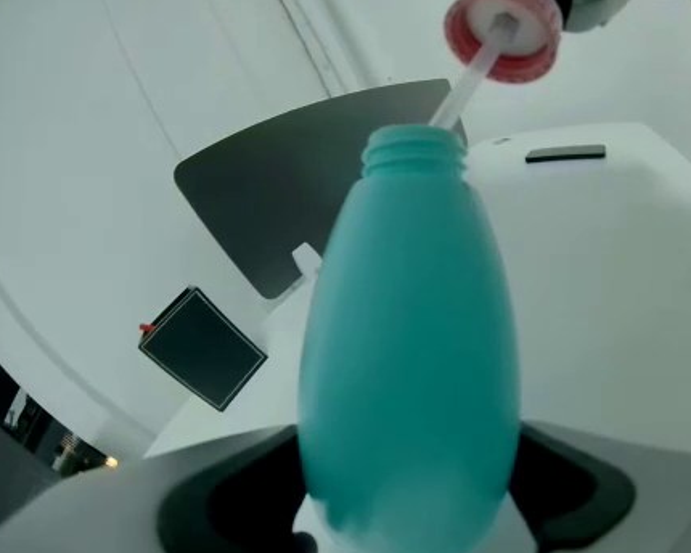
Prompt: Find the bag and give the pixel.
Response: I can't see the bag here.

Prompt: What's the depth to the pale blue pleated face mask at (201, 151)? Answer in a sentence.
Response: I can't spot any pale blue pleated face mask.

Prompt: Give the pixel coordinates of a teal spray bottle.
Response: (412, 344)

